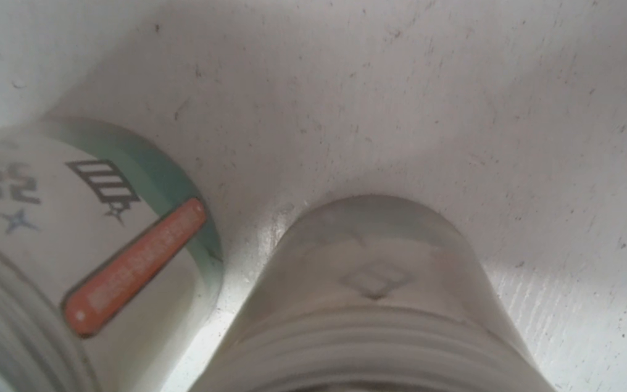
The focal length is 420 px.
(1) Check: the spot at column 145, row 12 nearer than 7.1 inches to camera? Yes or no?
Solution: Yes
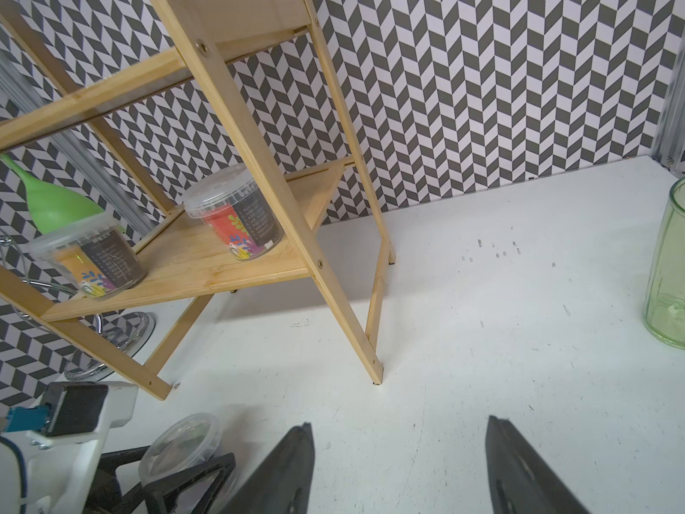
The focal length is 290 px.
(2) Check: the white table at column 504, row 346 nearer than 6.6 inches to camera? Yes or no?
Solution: No
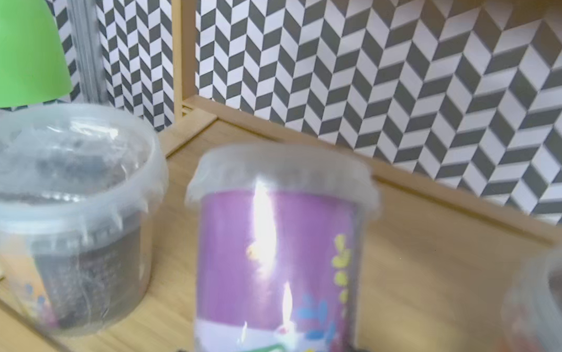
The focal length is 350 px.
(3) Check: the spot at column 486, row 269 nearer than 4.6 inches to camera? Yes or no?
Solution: No
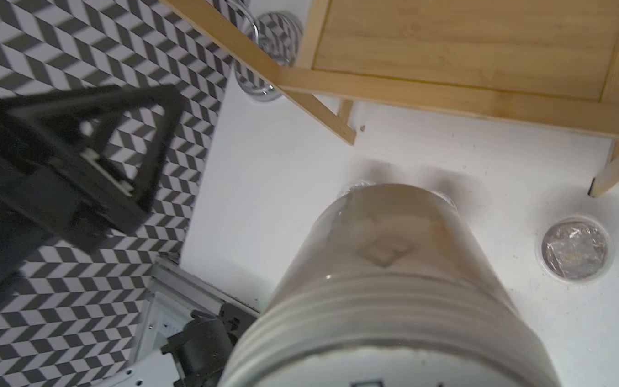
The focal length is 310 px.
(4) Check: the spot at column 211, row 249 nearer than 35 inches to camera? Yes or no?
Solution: Yes
